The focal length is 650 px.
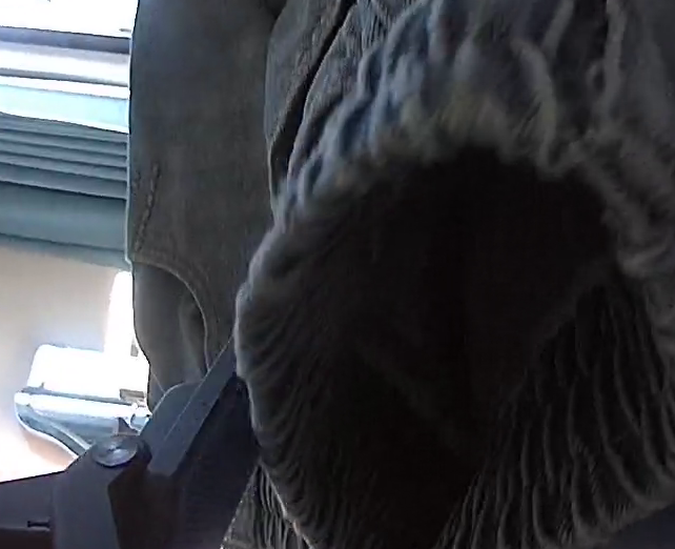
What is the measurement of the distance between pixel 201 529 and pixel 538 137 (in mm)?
70

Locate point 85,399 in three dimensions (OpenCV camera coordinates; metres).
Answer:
(-0.738, 0.382, 1.760)

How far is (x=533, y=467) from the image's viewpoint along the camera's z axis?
9.8 centimetres

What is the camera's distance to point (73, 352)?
1.89 m

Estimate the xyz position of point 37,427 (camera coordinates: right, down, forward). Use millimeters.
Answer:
(-898, 480, 1734)

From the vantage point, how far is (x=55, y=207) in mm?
1928

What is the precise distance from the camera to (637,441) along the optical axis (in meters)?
0.08

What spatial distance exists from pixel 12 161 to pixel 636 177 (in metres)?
2.01

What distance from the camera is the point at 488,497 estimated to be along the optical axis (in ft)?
0.34

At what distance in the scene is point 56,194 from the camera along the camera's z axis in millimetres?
1925

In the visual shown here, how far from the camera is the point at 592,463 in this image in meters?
0.09

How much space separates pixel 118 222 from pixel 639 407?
6.681 feet

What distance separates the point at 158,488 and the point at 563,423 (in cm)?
6.0

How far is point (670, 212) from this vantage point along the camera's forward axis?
0.06 m

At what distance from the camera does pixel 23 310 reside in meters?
1.99

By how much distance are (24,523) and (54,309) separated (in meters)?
2.15

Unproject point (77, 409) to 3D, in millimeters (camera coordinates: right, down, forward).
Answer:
(-755, 409, 1730)
